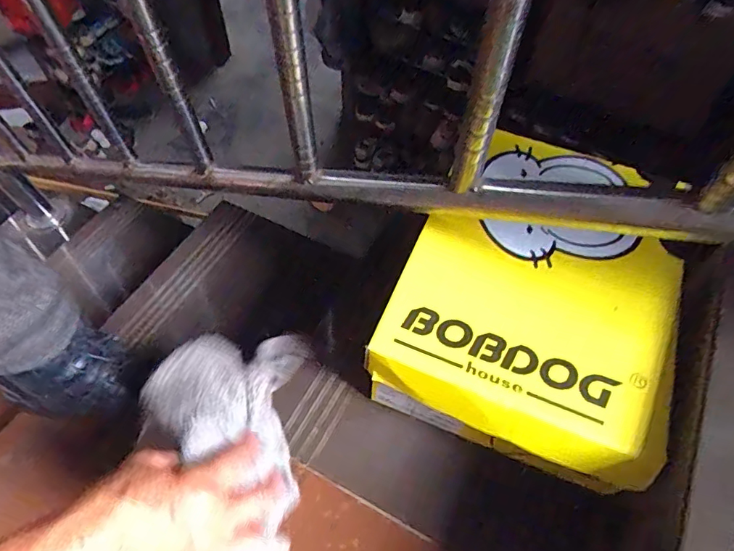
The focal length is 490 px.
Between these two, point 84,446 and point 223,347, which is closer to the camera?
point 223,347

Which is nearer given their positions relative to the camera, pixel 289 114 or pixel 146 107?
pixel 289 114

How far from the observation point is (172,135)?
1.756 feet

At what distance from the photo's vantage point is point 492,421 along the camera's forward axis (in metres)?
0.356

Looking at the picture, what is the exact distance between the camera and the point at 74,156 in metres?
0.713

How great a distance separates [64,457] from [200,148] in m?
0.404

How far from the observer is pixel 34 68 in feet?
1.812

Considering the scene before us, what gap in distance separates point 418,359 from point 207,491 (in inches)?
6.62

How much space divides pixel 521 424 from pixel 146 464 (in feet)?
0.844

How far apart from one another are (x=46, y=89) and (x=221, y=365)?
42.0 centimetres

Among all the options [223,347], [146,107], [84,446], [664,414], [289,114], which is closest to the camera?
[664,414]

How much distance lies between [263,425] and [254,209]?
1.343 feet

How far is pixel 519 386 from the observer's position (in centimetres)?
35.5

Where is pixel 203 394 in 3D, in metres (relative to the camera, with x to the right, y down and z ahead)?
(-0.138, 0.101, 0.415)

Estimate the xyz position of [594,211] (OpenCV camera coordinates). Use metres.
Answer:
(0.149, -0.042, 0.322)

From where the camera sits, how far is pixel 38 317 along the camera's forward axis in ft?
1.422

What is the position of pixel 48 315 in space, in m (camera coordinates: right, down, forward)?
(-0.286, 0.035, 0.440)

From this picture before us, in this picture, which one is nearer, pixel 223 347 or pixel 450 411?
pixel 450 411

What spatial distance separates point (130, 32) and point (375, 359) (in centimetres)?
35.5

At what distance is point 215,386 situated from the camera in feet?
1.408

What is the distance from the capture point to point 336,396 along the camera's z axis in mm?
453

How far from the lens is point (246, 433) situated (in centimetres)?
39.2

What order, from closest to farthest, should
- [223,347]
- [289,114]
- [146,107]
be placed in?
[289,114]
[223,347]
[146,107]
